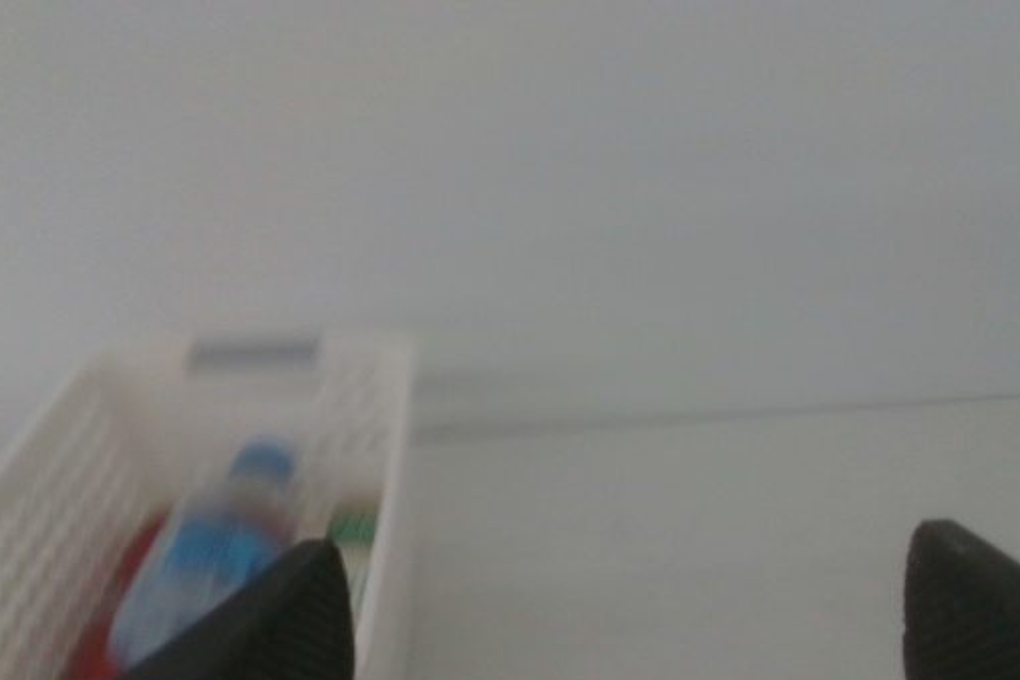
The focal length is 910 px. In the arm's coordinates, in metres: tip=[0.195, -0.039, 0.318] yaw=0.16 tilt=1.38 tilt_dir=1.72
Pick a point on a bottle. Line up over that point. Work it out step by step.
Bottle: at (226, 536)
Spot straight below the gripper: below the image
Offset right in the image ≈ -0.181 m
Offset up in the image ≈ 0.256 m
Image right, in the arm's axes = (cos(yaw), sin(yaw)) = (cos(0.16), sin(0.16)) = (0.987, 0.159)
Image up, in the arm's axes = (-sin(yaw), cos(yaw)) = (-0.159, 0.987)
Move = offset right * image right + offset up * image up = -0.181 * (0.987, 0.159) + 0.256 * (-0.159, 0.987) = (-0.219, 0.224) m
Target = tip + move = (0.195, -0.039) + (-0.219, 0.224) = (-0.024, 0.185) m
Distance to move = sqrt((-0.219)^2 + 0.224^2) = 0.313 m
Lined up to begin with (within 0.02 m)? 0.313 >= 0.02, so no
